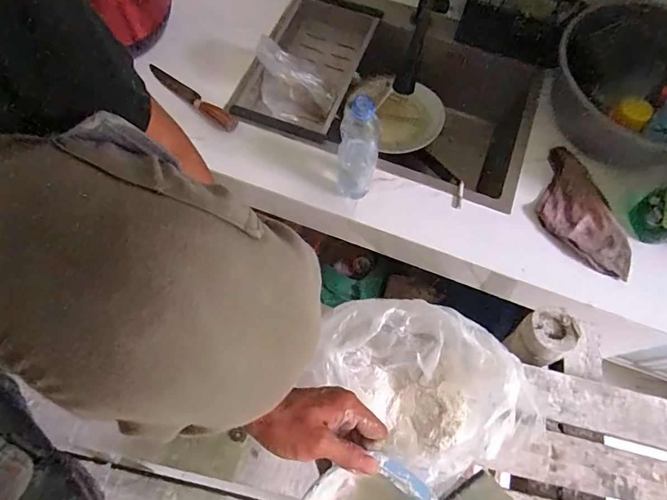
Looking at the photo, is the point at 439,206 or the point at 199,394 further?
the point at 439,206

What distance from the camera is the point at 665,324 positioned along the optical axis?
0.74 metres

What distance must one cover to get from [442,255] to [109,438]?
0.59 m

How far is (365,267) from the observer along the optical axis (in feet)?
4.81

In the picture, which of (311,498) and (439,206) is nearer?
(311,498)

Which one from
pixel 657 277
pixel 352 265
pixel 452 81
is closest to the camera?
pixel 657 277

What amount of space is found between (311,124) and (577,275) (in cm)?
59.8

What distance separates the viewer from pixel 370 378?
1.848 ft

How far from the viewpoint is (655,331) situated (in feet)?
2.49

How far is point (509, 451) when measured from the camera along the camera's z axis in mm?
566

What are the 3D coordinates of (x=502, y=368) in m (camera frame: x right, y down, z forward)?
(0.190, 0.132, 0.502)

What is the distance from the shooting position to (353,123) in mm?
685

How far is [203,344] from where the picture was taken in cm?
16.8

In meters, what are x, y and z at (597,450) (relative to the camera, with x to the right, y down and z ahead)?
(0.335, 0.253, 0.567)

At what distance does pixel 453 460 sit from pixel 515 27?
35.63 inches

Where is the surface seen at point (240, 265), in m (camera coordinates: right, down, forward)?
(-0.038, 0.006, 0.181)

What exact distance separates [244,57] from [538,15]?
63.9cm

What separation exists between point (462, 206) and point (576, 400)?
1.256 ft

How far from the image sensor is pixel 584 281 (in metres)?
0.79

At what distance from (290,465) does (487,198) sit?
0.58 m

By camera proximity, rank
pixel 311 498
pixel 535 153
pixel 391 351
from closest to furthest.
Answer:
pixel 311 498
pixel 391 351
pixel 535 153

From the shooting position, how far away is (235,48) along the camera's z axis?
96.5 centimetres

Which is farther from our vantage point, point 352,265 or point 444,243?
point 352,265
